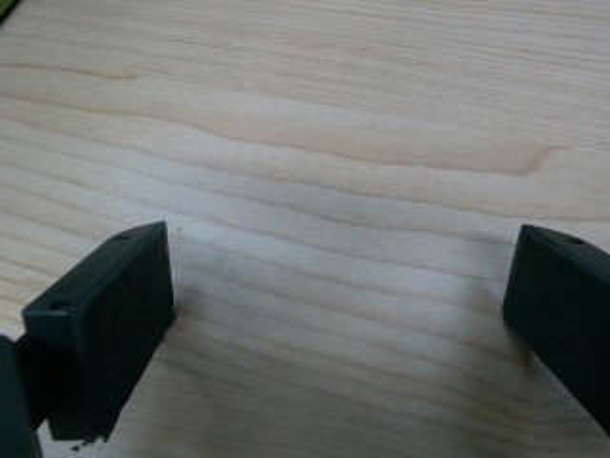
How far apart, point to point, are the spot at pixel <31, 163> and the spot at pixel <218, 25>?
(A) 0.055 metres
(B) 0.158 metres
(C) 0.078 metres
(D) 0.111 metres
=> (C)
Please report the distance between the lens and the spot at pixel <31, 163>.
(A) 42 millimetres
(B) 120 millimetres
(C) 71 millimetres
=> (B)
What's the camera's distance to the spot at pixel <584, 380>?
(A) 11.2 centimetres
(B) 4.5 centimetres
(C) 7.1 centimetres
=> (C)
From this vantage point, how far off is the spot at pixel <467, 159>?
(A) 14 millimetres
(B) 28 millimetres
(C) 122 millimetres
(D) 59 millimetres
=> (C)
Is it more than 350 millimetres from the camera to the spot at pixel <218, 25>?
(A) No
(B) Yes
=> (A)
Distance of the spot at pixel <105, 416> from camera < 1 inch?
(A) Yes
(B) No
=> (B)
